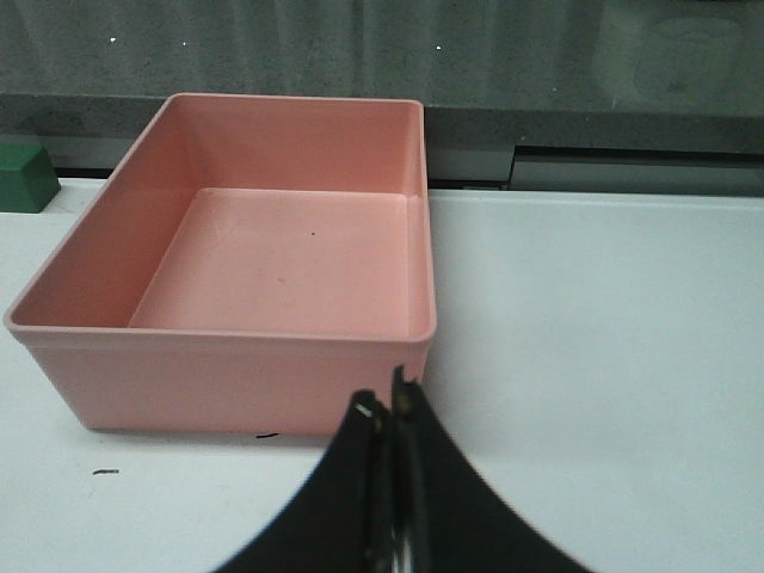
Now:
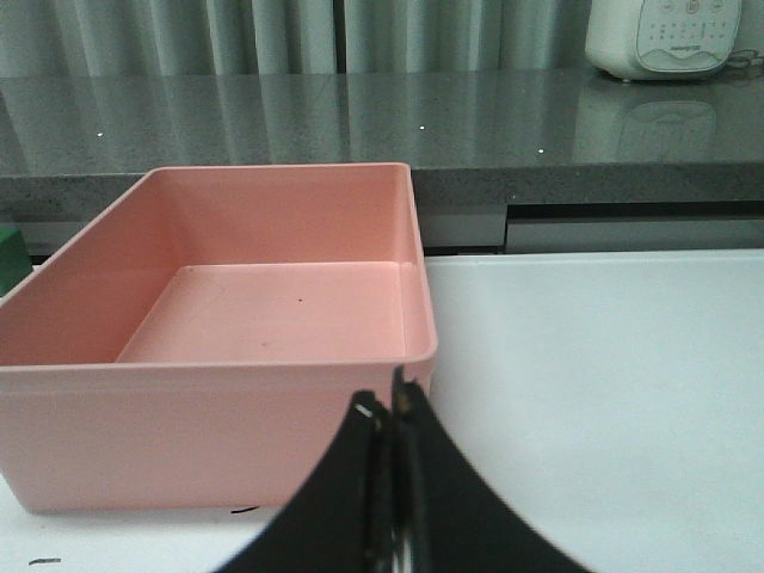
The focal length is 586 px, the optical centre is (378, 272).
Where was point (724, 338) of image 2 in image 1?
[698, 293]
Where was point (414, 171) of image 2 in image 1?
[427, 108]
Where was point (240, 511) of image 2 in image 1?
[264, 436]
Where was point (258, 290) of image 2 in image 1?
[273, 220]
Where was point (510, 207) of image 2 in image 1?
[518, 147]
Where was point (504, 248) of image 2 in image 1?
[508, 184]
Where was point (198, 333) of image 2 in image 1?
[220, 264]
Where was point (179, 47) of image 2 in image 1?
out of view
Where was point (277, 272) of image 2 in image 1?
[291, 201]
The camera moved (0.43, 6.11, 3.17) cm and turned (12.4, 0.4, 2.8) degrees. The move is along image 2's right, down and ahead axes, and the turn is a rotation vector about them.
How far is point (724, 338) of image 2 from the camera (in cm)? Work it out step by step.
In image 1: (698, 293)
Lens distortion: small
Without the rotation = (698, 293) rotated by (-12.4, -0.4, -2.8) degrees = (706, 406)
Disparity in y = 406 − 338 = 68 px
Pixels from centre = 406 − 272 = 134 px
Depth = (focal length × move down − pixels from centre × move ahead) ÷ disparity = (586 × 6.11 − 134 × 3.17) ÷ 68 = (3580.46 − 424.78) ÷ 68 = 3155.68 ÷ 68 = 46.4 cm
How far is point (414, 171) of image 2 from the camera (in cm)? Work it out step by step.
In image 1: (427, 108)
Lens distortion: small
Without the rotation = (427, 108) rotated by (-12.4, -0.4, -2.8) degrees = (416, 237)
Disparity in y = 237 − 171 = 66 px
Pixels from centre = 237 − 272 = -35 px
Depth = (focal length × move down − pixels from centre × move ahead) ÷ disparity = (586 × 6.11 − (-35) × 3.17) ÷ 66 = (3580.46 − (-110.95)) ÷ 66 = 3691.41 ÷ 66 = 55.9 cm
